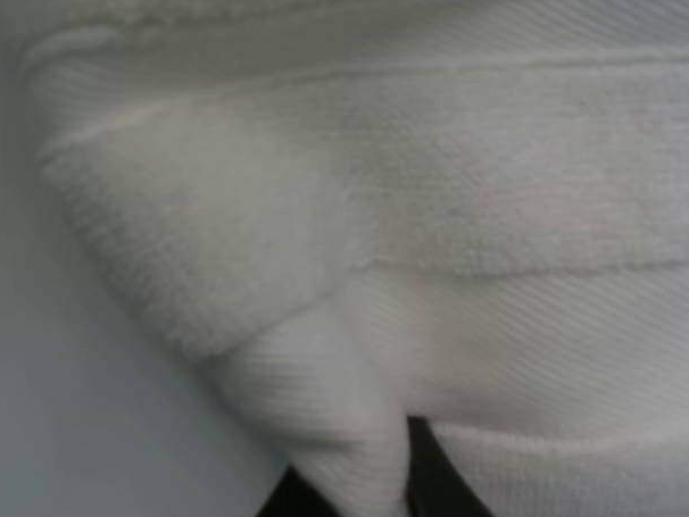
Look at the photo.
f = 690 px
Is pixel (x=32, y=186) out past 5 cm from the camera? (Y/N)
Y.
What's the distance from my viewpoint to pixel (x=580, y=469)? A rough figure will do.
11 cm.
distance from pixel (x=621, y=450) to pixel (x=189, y=449)? A rough figure will do.
7 cm.
please estimate depth for pixel (x=259, y=486)
A rough figure will do.
12 cm.
I'd like the distance from the camera to pixel (x=13, y=51). A rough figure will do.
9 cm.
